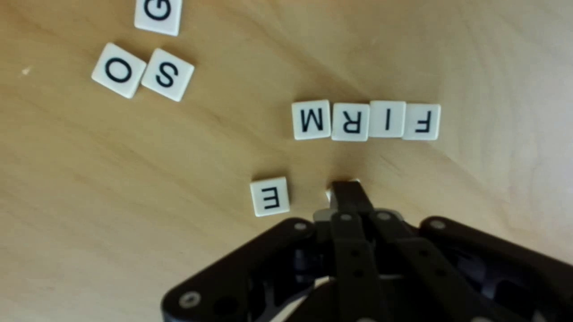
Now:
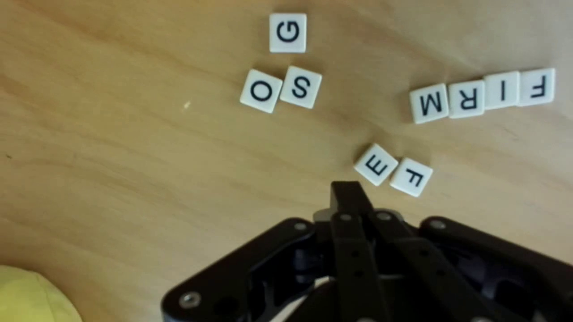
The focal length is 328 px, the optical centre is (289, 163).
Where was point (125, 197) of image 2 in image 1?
out of view
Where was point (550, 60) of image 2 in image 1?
[437, 97]
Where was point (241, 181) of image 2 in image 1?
[85, 173]
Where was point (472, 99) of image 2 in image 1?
[356, 123]
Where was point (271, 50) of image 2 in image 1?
[136, 25]
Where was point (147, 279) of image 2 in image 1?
out of view
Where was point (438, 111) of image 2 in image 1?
[320, 129]
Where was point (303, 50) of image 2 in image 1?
[175, 33]
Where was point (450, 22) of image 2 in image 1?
[340, 36]
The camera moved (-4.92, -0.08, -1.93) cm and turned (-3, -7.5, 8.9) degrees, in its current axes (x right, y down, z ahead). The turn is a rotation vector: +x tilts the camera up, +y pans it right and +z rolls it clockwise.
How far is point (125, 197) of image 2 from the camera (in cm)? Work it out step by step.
Match in image 1: out of view, so can't triangulate
Depth by eye ≈ 19.5 cm
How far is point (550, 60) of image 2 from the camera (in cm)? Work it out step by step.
Match in image 1: (437, 97)
Lens distortion: small
Without the rotation = (437, 97) rotated by (3, 7.5, -8.9) degrees = (480, 46)
Parallax in x = 480 - 550 = -70 px
Pixels from centre = 480 - 289 = 191 px
Depth = (focal length * move right - pixels from centre * move ahead) / parallax = (328 * (-4.92) - 191 * (-1.93)) / (-70) = (-1613.76 - (-368.63)) / (-70) = -1245.13 / (-70) = 17.8 cm
